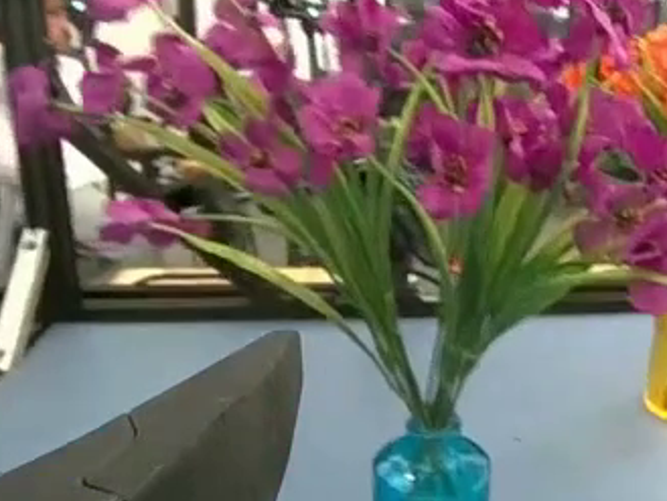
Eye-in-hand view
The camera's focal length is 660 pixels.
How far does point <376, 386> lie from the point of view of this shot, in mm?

677 millimetres

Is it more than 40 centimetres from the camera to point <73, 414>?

Yes

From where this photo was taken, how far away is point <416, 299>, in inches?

30.6 inches

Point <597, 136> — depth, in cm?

23.0 centimetres

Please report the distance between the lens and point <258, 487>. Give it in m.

0.091 metres

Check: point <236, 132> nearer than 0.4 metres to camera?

Yes

